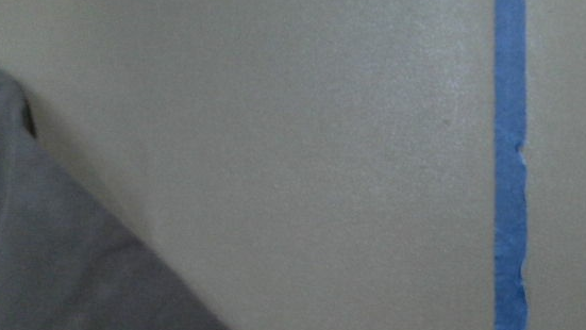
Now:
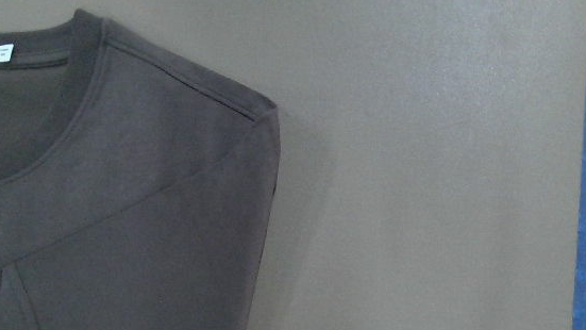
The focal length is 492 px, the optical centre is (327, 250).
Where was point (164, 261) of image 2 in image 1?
out of view
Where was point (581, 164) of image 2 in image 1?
[494, 139]
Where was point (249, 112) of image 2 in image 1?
out of view
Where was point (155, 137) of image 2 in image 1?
out of view
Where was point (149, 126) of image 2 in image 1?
out of view
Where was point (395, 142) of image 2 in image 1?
[176, 113]
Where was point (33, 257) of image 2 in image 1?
out of view
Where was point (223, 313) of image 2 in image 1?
out of view
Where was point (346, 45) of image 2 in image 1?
out of view
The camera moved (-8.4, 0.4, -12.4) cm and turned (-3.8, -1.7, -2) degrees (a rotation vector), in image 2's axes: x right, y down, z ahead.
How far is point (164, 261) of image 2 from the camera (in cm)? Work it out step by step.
Same point in image 1: out of view, so can't triangulate
Depth ≈ 29.6 cm
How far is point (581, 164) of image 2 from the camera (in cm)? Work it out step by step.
Same point in image 1: (494, 139)
Lens distortion: small
With the camera's turn undone = (494, 139) rotated by (3.8, 1.7, 2) degrees = (518, 109)
Parallax in x = 518 - 581 = -63 px
Pixels from centre = 518 - 327 = 191 px
Depth = (focal length * move right - pixels from centre * move ahead) / parallax = (492 * (-8.4) - 191 * (-12.4)) / (-63) = (-4132.8 - (-2368.4)) / (-63) = -1764.4 / (-63) = 28.0 cm
